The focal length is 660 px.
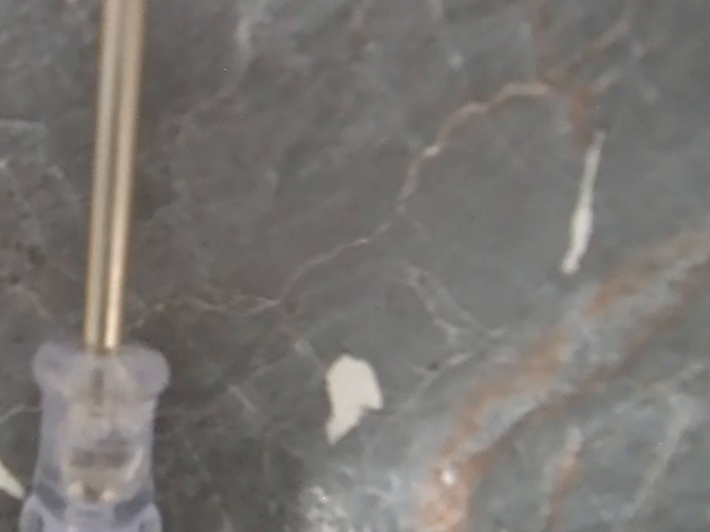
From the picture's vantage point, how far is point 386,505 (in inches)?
3.65

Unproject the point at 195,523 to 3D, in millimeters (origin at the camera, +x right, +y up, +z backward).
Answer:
(-20, -32, -85)

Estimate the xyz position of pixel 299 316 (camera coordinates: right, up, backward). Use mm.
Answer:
(-7, -6, -84)

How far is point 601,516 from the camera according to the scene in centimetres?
10.2

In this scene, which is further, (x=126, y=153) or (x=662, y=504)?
(x=662, y=504)

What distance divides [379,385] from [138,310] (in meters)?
0.032

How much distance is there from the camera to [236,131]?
7.7 centimetres

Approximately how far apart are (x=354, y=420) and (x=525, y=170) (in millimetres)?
34

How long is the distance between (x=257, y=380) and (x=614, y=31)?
0.053m

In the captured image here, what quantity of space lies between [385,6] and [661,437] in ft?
0.203

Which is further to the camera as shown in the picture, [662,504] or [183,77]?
[662,504]

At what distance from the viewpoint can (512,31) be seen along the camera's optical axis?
0.279 ft

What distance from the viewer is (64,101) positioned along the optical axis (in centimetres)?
7.0

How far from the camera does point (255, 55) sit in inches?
3.00

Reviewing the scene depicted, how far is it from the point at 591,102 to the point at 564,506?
0.048m

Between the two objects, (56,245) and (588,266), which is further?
(588,266)

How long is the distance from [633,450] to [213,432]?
5.3cm

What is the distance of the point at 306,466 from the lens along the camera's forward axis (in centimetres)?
8.8

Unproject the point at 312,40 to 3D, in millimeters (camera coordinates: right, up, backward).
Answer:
(-5, 23, -78)

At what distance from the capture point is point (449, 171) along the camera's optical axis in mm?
86

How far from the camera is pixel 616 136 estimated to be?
3.60 inches
